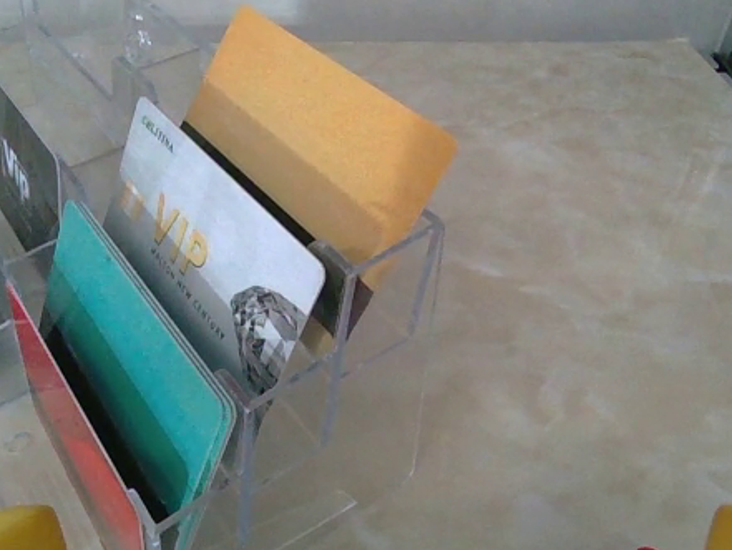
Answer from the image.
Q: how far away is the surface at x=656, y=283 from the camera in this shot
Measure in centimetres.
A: ~26.3 centimetres
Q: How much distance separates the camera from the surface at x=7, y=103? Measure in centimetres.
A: ~20.9 centimetres
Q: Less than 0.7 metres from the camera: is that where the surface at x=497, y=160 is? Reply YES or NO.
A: YES
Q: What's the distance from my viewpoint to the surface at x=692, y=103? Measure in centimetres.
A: ~37.5 centimetres
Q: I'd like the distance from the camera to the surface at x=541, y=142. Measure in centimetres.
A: ~33.9 centimetres
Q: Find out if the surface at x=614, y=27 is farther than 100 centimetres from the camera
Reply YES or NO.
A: NO
